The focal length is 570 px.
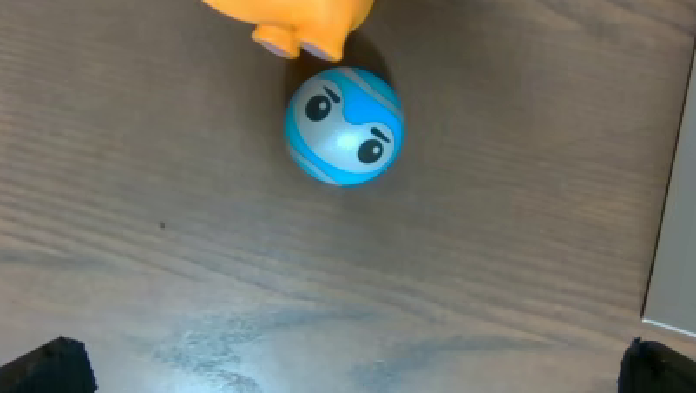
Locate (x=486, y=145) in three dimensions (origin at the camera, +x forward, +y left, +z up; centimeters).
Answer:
(32.0, -7.9, 2.9)

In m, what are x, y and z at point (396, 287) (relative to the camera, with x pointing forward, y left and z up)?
(0.313, -0.027, -0.050)

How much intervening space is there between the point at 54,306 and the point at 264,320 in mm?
111

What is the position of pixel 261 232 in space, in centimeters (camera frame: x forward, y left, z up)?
(30.8, 4.7, -1.9)

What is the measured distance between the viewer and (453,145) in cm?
31.8

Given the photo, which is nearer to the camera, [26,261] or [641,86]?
[26,261]

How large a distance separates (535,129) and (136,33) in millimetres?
231

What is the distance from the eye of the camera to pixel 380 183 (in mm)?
314

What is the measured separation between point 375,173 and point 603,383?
0.183 m

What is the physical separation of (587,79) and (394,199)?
134 millimetres

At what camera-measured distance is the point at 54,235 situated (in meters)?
0.300

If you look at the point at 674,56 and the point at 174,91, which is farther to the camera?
the point at 674,56

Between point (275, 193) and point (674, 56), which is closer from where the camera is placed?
point (275, 193)

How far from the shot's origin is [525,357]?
0.317m

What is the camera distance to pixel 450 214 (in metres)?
0.317

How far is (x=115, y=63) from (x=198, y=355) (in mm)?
164

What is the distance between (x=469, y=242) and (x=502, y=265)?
2.3cm

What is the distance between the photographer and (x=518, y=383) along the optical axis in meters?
0.317

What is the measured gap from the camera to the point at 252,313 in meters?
0.307

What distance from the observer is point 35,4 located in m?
0.303

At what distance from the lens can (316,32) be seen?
0.262 meters
